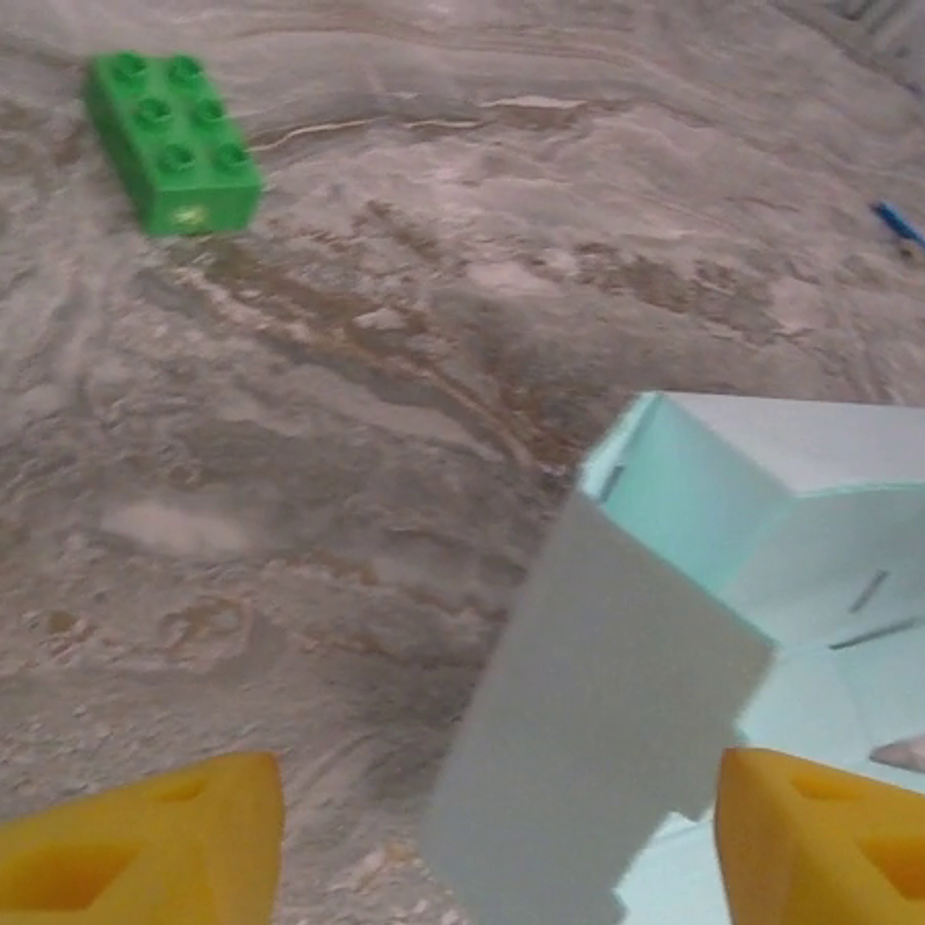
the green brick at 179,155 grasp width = 3.4 cm
